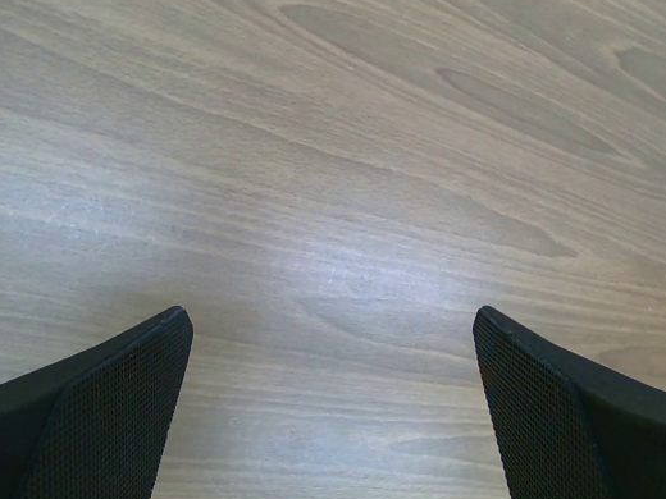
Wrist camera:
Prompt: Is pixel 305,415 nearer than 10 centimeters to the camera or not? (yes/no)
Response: No

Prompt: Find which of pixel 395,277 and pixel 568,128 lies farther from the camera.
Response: Pixel 568,128

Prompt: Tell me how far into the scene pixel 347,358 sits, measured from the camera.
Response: 26.3 centimeters

